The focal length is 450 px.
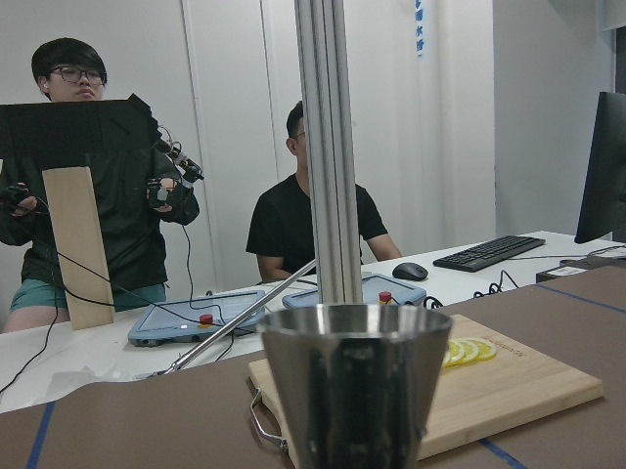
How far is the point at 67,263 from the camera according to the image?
43.29 inches

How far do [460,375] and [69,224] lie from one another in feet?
3.164

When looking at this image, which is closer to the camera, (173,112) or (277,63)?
(173,112)

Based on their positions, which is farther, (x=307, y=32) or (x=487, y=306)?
(x=487, y=306)

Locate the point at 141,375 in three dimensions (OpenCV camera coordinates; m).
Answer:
(-0.313, 0.252, 0.825)

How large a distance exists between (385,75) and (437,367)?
2957 millimetres

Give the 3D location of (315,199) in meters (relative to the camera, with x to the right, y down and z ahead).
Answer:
(0.003, -0.052, 0.639)

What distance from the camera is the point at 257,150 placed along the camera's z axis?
257.2 cm

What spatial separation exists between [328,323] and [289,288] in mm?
1093

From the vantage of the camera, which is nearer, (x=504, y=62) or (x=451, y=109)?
(x=504, y=62)

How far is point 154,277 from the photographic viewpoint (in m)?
1.531

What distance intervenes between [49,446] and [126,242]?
105.2cm

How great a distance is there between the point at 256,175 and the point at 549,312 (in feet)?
6.737

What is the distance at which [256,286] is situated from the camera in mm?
1349

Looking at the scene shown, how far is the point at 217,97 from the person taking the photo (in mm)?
2447

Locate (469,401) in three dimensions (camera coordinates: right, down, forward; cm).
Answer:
(15.8, 16.6, 46.0)

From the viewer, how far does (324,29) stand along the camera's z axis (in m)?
0.606

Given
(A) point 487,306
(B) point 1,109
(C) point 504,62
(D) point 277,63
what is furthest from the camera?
(D) point 277,63

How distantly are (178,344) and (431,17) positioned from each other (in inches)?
91.49

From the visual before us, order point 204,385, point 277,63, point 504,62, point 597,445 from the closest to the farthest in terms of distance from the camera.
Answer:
point 597,445 < point 204,385 < point 504,62 < point 277,63

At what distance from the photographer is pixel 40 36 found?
2.104 metres

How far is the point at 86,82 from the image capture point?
134.8 centimetres

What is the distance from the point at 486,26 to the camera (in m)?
2.324
